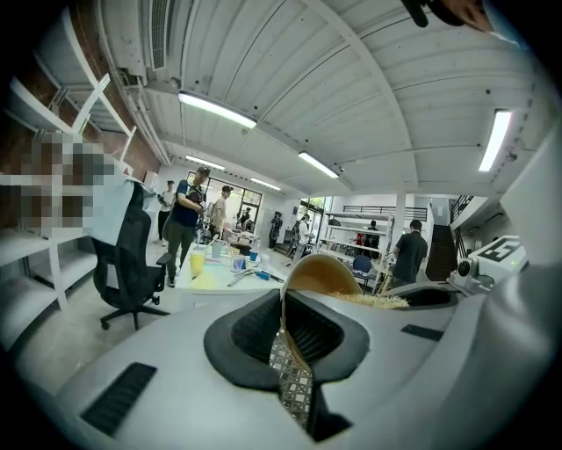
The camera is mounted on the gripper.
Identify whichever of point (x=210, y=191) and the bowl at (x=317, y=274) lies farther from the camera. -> Point (x=210, y=191).
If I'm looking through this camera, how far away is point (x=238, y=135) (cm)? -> 259.2 cm.
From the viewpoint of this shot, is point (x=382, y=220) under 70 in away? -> No.
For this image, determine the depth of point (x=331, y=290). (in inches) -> 5.6 in.
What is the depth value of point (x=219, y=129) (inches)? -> 94.9 in.
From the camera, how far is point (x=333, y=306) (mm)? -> 71 mm.
